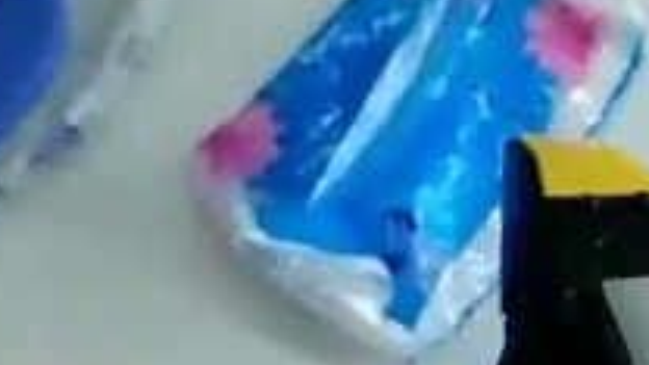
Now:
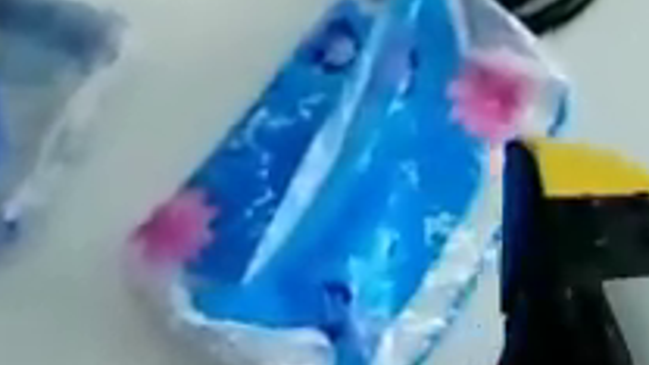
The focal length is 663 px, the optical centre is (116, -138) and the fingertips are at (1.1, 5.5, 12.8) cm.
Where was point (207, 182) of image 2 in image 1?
[276, 96]
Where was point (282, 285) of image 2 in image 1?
[347, 209]
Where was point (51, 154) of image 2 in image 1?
[118, 59]
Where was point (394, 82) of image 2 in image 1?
[474, 8]
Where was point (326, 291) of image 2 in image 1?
[390, 219]
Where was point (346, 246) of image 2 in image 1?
[414, 174]
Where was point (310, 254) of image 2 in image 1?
[378, 179]
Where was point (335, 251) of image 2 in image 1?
[403, 178]
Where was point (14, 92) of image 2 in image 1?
out of view
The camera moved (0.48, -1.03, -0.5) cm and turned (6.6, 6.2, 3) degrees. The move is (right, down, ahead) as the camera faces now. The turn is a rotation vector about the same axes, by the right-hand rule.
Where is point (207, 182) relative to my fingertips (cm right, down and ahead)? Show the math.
In image 1: (276, 96)
Lens distortion: too large to triangulate
Depth ≈ 20.7 cm
Right of the camera ≈ 3.1 cm
Down from the camera ≈ 11.0 cm
Offset = (right, down, depth) - fingertips = (3.1, 11.0, 20.7) - (1.1, 5.5, 12.8) = (2.0, 5.5, 7.9) cm
Between the fingers? no
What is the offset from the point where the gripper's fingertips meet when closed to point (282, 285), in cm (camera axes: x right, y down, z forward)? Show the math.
In image 1: (347, 209)
Lens distortion: too large to triangulate
Depth ≈ 14.9 cm
Right of the camera ≈ 4.5 cm
Down from the camera ≈ 11.5 cm
Offset = (right, down, depth) - fingertips = (4.5, 11.5, 14.9) - (1.1, 5.5, 12.8) = (3.4, 6.0, 2.1) cm
Between the fingers? no
